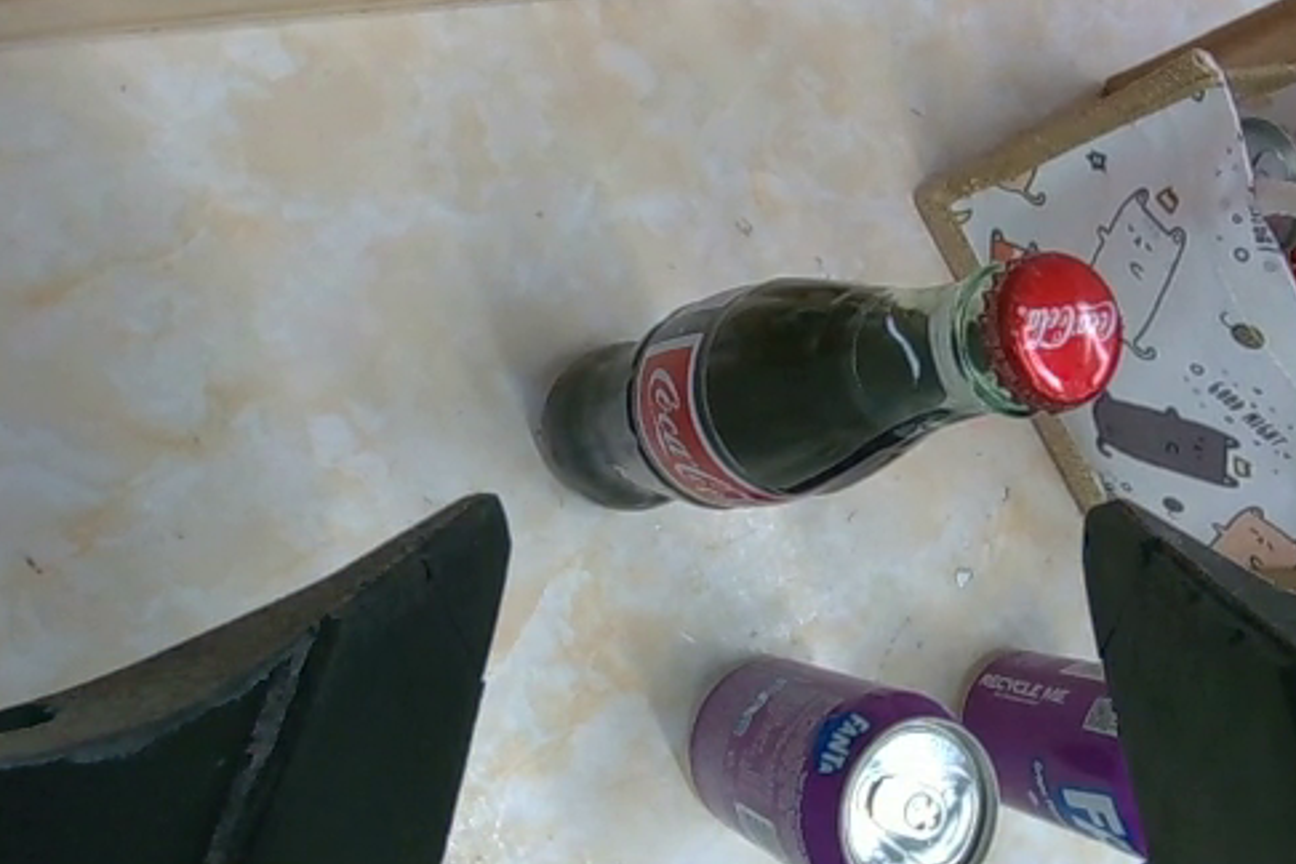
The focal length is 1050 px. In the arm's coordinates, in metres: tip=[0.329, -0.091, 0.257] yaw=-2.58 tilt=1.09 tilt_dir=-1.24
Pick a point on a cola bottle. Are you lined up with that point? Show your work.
Cola bottle: at (780, 390)
Where the gripper would land if lowered straight down: (524, 556)
Error right in the picture ≈ 0.027 m
Error up in the picture ≈ 0.034 m
Picture right, in the arm's axes = (cos(yaw), sin(yaw)) = (cos(-2.58), sin(-2.58)) = (-0.846, -0.533)
Picture up, in the arm's axes = (-sin(yaw), cos(yaw)) = (0.533, -0.846)
Move = error right * picture right + error up * picture up = 0.027 * (-0.846, -0.533) + 0.034 * (0.533, -0.846) = (-0.005, -0.043) m
New position = tip + move = (0.329, -0.091) + (-0.005, -0.043) = (0.324, -0.134) m
Distance to move = sqrt((-0.005)^2 + (-0.043)^2) = 0.043 m
Lined up (within 0.02 m)? 0.043 >= 0.02, so no
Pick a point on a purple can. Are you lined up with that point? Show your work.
Purple can: at (1038, 710)
Where the gripper would land if lowered straight down: (524, 556)
Error right in the picture ≈ 0.191 m
Error up in the picture ≈ -0.057 m
Picture right, in the arm's axes = (cos(yaw), sin(yaw)) = (cos(-2.58), sin(-2.58)) = (-0.846, -0.533)
Picture up, in the arm's axes = (-sin(yaw), cos(yaw)) = (0.533, -0.846)
Move = error right * picture right + error up * picture up = 0.191 * (-0.846, -0.533) + (-0.057) * (0.533, -0.846) = (-0.192, -0.054) m
New position = tip + move = (0.329, -0.091) + (-0.192, -0.054) = (0.137, -0.145) m
Distance to move = sqrt((-0.192)^2 + (-0.054)^2) = 0.199 m
Lined up (within 0.02 m)? 0.199 >= 0.02, so no
